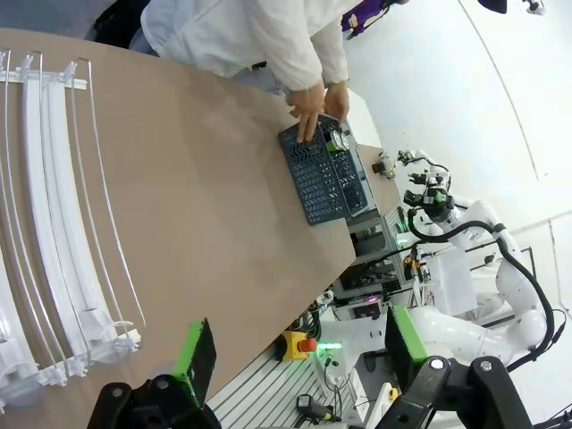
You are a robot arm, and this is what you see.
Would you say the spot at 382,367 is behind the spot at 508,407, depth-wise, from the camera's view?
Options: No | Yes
Yes
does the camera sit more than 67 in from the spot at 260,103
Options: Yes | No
No
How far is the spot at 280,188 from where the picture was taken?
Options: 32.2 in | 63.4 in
32.2 in
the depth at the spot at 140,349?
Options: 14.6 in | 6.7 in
14.6 in
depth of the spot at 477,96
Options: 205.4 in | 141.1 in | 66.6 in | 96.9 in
141.1 in
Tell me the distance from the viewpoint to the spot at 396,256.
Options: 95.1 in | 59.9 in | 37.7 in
95.1 in
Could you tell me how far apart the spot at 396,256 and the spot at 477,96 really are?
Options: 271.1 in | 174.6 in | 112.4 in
112.4 in
